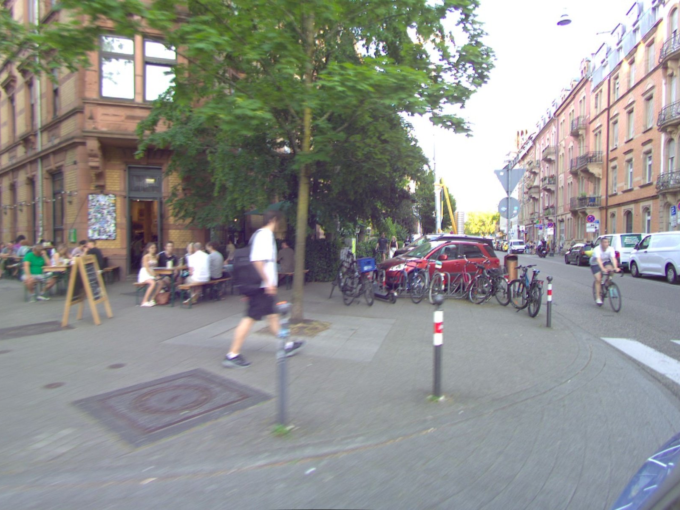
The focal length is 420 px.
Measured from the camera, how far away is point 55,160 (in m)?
14.3

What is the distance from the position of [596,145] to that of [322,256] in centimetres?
3346

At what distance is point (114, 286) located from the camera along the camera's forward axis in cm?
1179

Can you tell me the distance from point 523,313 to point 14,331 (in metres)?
9.38

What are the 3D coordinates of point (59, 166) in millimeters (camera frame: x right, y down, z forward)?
(-9746, -2952, 14243)

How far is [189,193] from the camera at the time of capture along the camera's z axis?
12.1 metres

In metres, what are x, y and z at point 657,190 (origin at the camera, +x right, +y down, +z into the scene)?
(19.22, -3.79, 26.34)

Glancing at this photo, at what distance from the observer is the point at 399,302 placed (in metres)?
9.76

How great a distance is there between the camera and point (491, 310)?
368 inches

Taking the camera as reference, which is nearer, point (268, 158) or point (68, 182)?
point (268, 158)

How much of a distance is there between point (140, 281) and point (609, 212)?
36.0 meters

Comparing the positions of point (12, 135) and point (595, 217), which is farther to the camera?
point (595, 217)

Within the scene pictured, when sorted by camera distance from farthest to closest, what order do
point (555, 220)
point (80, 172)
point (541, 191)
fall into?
point (541, 191)
point (555, 220)
point (80, 172)

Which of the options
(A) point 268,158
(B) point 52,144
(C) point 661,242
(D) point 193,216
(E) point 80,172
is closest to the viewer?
(A) point 268,158

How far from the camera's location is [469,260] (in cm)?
1173

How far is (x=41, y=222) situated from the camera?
1538cm

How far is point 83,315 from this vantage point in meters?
7.52

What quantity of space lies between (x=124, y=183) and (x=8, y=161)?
933 centimetres

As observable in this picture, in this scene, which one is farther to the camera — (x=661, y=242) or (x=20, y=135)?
(x=661, y=242)

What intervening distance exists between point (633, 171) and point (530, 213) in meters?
37.4

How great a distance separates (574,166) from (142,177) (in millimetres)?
39274

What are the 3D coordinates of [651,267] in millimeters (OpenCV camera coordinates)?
(12982, 493, 18150)

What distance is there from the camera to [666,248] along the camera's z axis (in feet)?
55.8
